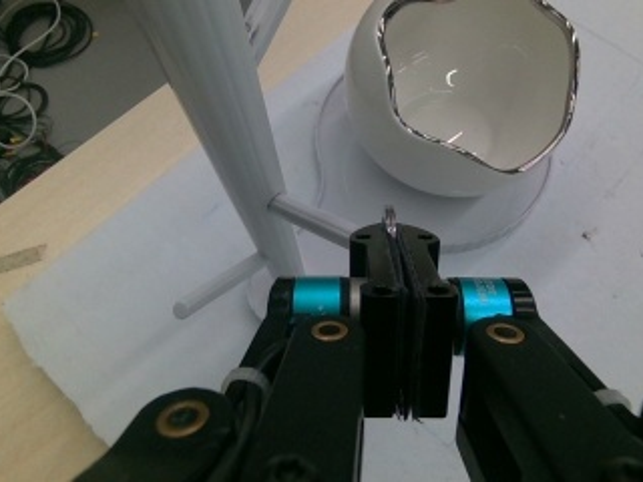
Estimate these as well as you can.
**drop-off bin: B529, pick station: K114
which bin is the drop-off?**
The drop-off bin is B529.

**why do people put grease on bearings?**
Grease reduces friction and wear and helps keep out dirt and moisture.

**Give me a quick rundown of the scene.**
A black gripper with blue bands is closed near a peg on a white stand. Behind it is a rounded white vessel with a wavy silver rim, and everything sits on a white sheet over a light wood table. Part of the floor is visible past the table edge.

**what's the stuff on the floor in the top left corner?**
Coiled cables, mostly black

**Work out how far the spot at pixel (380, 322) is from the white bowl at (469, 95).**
I'd say 26.0 cm.

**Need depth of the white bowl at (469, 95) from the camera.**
The depth is 29.5 cm.

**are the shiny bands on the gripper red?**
No, they're blue.

